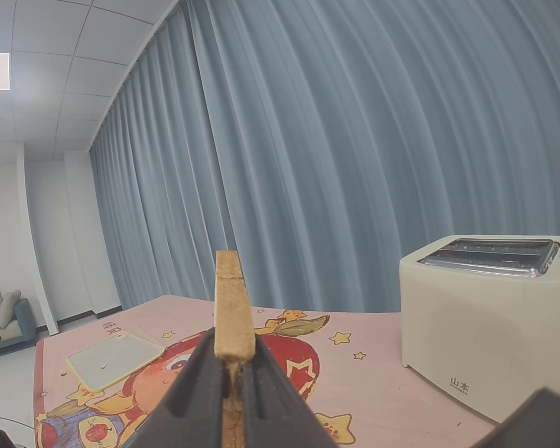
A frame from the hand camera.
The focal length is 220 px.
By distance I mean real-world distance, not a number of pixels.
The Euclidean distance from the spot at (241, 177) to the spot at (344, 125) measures 2.0 ft.
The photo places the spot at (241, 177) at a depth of 4.0 ft.
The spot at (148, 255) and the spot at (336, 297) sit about 6.1 ft from each other.
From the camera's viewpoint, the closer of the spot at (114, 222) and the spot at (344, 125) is the spot at (344, 125).
